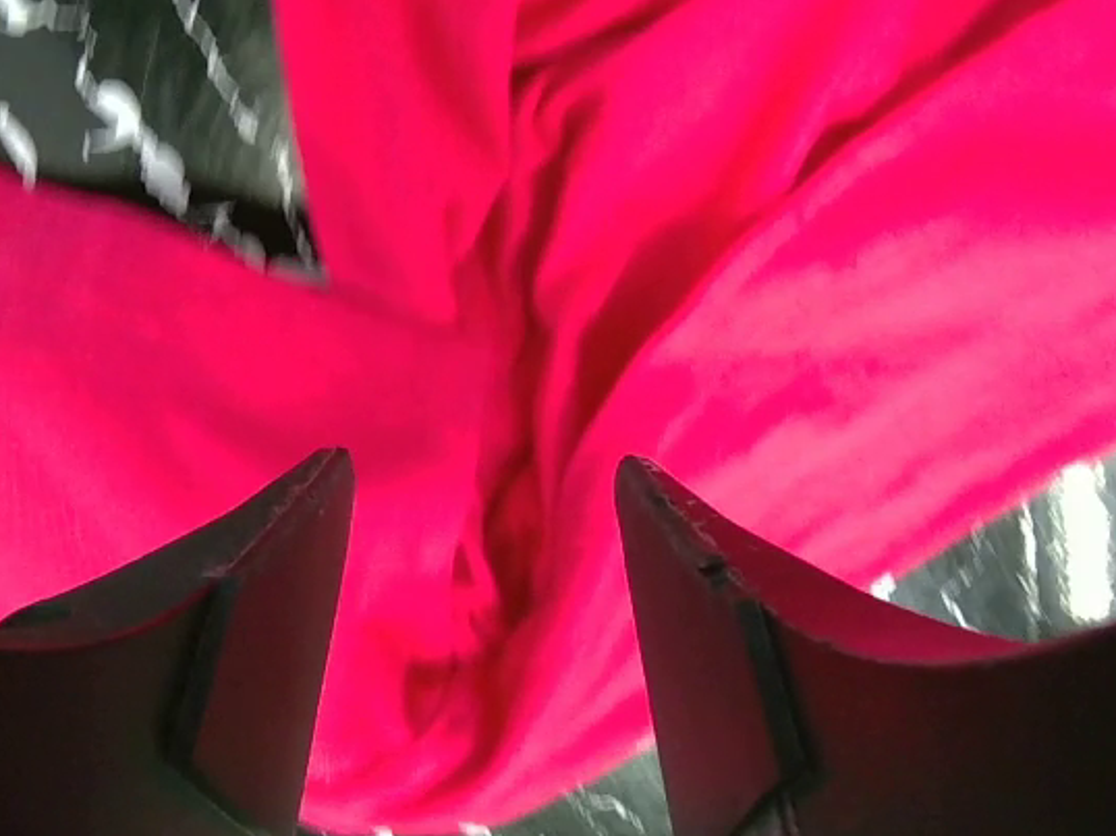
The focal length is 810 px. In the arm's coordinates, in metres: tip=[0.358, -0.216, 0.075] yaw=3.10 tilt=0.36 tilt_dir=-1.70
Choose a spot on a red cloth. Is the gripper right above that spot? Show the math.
Red cloth: pixel (733, 173)
Where the gripper would land: (481, 391)
Gap right in the picture ≈ 0.052 m
Gap up in the picture ≈ 0.045 m
Picture right, in the arm's axes = (cos(yaw), sin(yaw)) = (cos(3.10), sin(3.10)) = (-0.999, 0.042)
Picture up, in the arm's axes = (-sin(yaw), cos(yaw)) = (-0.042, -0.999)
Move = gap right × picture right + gap up × picture up = 0.052 × (-0.999, 0.042) + 0.045 × (-0.042, -0.999) = (-0.054, -0.043) m
Target = tip + move = (0.358, -0.216) + (-0.054, -0.043) = (0.304, -0.259) m
Length of the move = √((-0.054)² + (-0.043)²) = 0.069 m
Lined up (within 0.02 m)? 0.069 ≥ 0.02, so no
